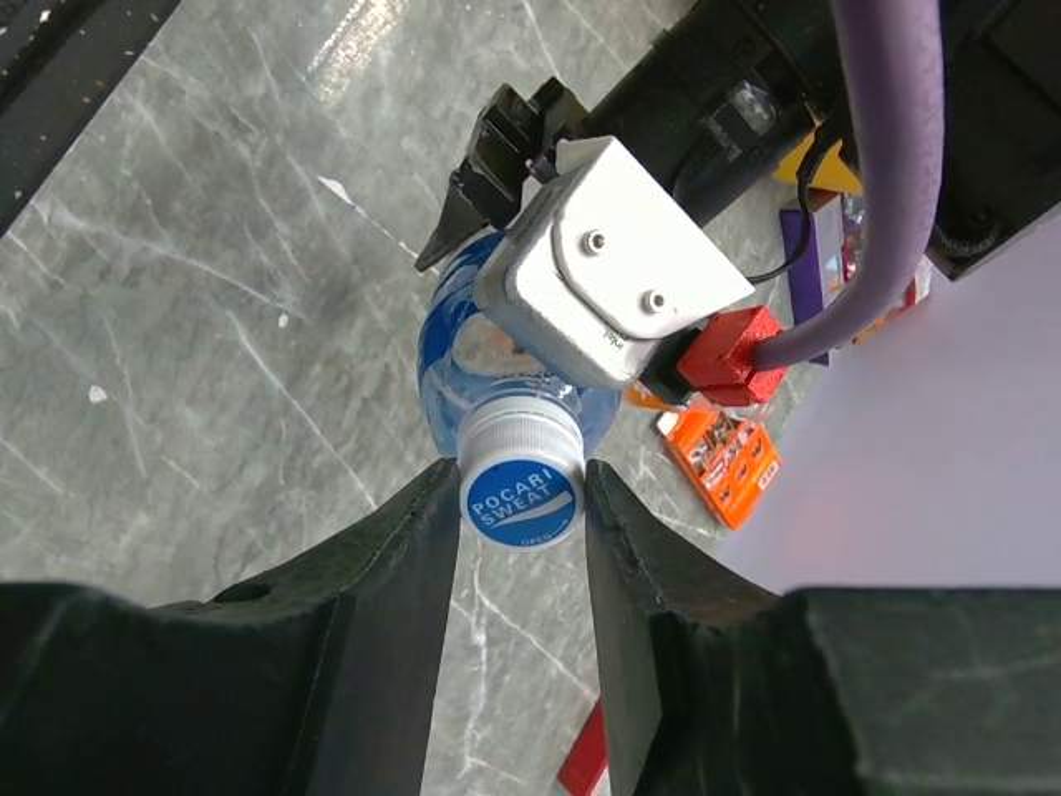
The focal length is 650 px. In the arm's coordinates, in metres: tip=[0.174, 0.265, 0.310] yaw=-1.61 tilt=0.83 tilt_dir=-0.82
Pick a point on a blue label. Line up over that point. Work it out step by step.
Blue label: pixel (521, 501)
Going straight down, the gripper lands at: (519, 475)
Error right in the picture ≈ -0.004 m
Error up in the picture ≈ -0.003 m
Picture right, in the arm's axes = (cos(yaw), sin(yaw)) = (cos(-1.61), sin(-1.61)) = (-0.039, -0.999)
Picture up, in the arm's axes = (-sin(yaw), cos(yaw)) = (0.999, -0.039)
Move = error right × picture right + error up × picture up = -0.004 × (-0.039, -0.999) + (-0.003) × (0.999, -0.039) = (-0.003, 0.004) m
Goal = tip + move = (0.174, 0.265) + (-0.003, 0.004) = (0.171, 0.269) m
Distance to move = √((-0.003)² + 0.004²) = 0.005 m
Lined up before moving (within 0.02 m)? 0.005 < 0.02, so yes
